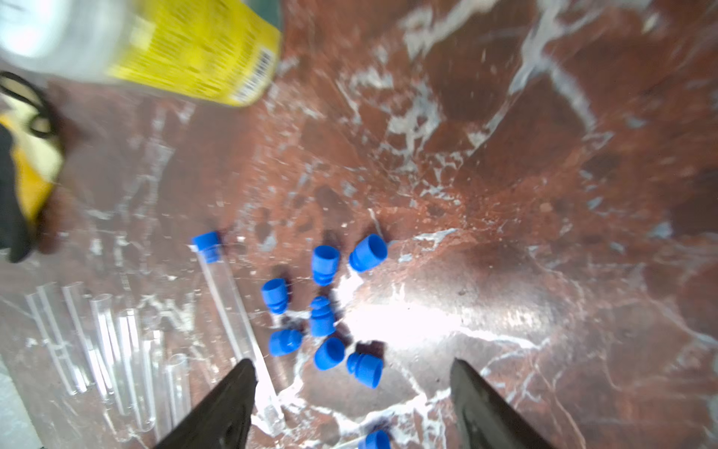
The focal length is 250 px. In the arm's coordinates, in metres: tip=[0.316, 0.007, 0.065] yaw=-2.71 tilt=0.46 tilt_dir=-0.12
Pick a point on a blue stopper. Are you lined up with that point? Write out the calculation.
Blue stopper: at (370, 253)
Where the gripper would land: (391, 295)
Offset right in the image ≈ -0.009 m
Offset up in the image ≈ 0.027 m
Image right, in the arm's axes = (cos(yaw), sin(yaw)) = (cos(-2.71), sin(-2.71)) = (-0.908, -0.418)
Image up, in the arm's axes = (-sin(yaw), cos(yaw)) = (0.418, -0.908)
Move = offset right × image right + offset up × image up = -0.009 × (-0.908, -0.418) + 0.027 × (0.418, -0.908) = (0.019, -0.021) m
New position = tip + move = (0.316, 0.007) + (0.019, -0.021) = (0.335, -0.014) m
Length of the move = √(0.019² + (-0.021)²) = 0.028 m
Lined up (within 0.02 m)? 0.028 ≥ 0.02, so no
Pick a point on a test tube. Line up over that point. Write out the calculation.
Test tube: at (101, 304)
Where the gripper would land: (391, 295)
Offset right in the image ≈ -0.338 m
Offset up in the image ≈ -0.079 m
Image right, in the arm's axes = (cos(yaw), sin(yaw)) = (cos(-2.71), sin(-2.71)) = (-0.908, -0.418)
Image up, in the arm's axes = (-sin(yaw), cos(yaw)) = (0.418, -0.908)
Move = offset right × image right + offset up × image up = -0.338 × (-0.908, -0.418) + (-0.079) × (0.418, -0.908) = (0.274, 0.213) m
New position = tip + move = (0.316, 0.007) + (0.274, 0.213) = (0.590, 0.220) m
Length of the move = √(0.274² + 0.213²) = 0.347 m
Already lined up (within 0.02 m)? 0.347 ≥ 0.02, so no
